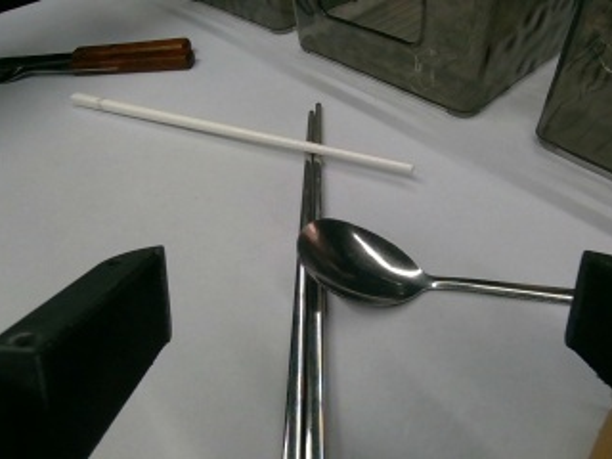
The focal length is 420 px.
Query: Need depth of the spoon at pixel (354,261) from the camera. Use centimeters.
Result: Approximately 15.4 cm.
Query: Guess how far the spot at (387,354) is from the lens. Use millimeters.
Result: Maybe 143 mm.
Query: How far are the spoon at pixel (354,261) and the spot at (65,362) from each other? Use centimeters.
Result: Somewhere around 10.9 cm.
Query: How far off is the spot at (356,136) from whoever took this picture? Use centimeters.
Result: Its depth is about 22.7 cm.
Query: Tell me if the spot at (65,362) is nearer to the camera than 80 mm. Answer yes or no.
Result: Yes.
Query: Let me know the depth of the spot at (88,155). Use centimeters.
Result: Looks like 25.5 cm.
